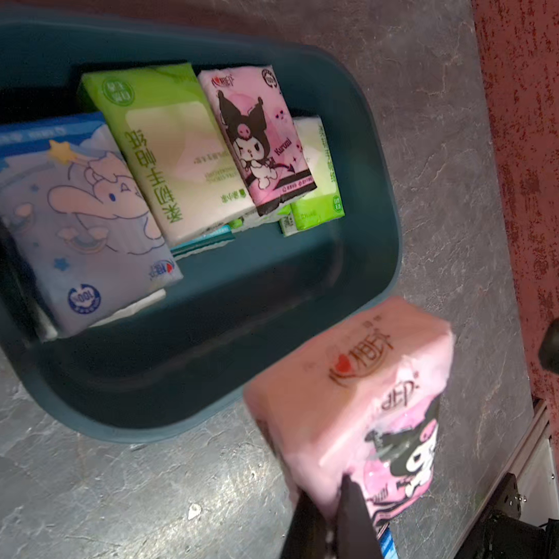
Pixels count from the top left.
Is the light green pack at pixel <153, 103> too wide relative to a 10 centimetres gripper opening? Format: JSON -> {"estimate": false}
Okay, so there's the dark teal storage box at pixel <136, 379>. Is the pale blue pack at pixel <47, 170> farther from the camera than that, or closer? Format: JSON -> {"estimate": "closer"}
To bring the dark teal storage box at pixel <136, 379> to the pink pack at pixel <242, 91>, is the motion to the right or to the left in the image? Format: JSON -> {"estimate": "right"}
Which is it in the photo: is the pale blue pack at pixel <47, 170> to the left or to the right of the light green pack at pixel <153, 103>? Format: JSON -> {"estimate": "left"}
What is the depth of the pink pack at pixel <242, 91> relative to the pale blue pack at pixel <47, 170>, as seen from the camera: farther or closer? Format: JSON -> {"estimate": "farther"}
